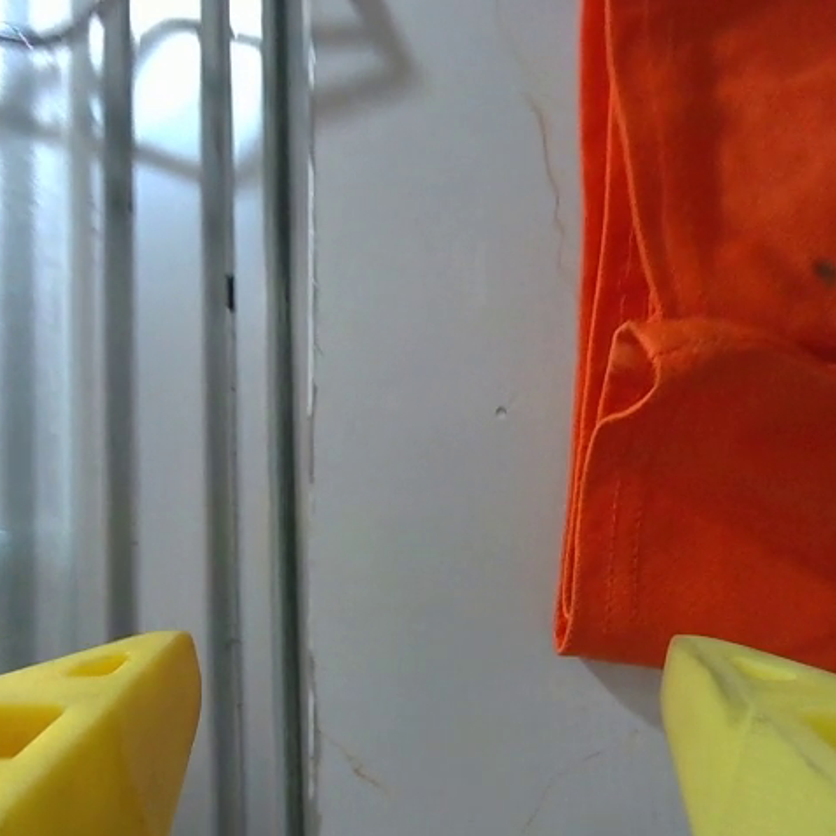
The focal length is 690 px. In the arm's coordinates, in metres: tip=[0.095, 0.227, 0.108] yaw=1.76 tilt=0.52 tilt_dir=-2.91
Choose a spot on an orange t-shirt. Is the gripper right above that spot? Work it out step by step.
Orange t-shirt: pixel (779, 486)
Going straight down, the gripper lands at: (439, 560)
Error right in the picture: about 0.083 m
Error up in the picture: about 0.022 m
Picture right, in the arm's axes = (cos(yaw), sin(yaw)) = (cos(1.76), sin(1.76)) = (-0.188, 0.982)
Picture up, in the arm's axes = (-sin(yaw), cos(yaw)) = (-0.982, -0.188)
Move = error right * picture right + error up * picture up = 0.083 * (-0.188, 0.982) + 0.022 * (-0.982, -0.188) = (-0.037, 0.077) m
Goal = tip + move = (0.095, 0.227) + (-0.037, 0.077) = (0.058, 0.304) m
Length of the move = sqrt((-0.037)^2 + 0.077^2) = 0.085 m
Lined up (within 0.02 m)? 0.085 >= 0.02, so no
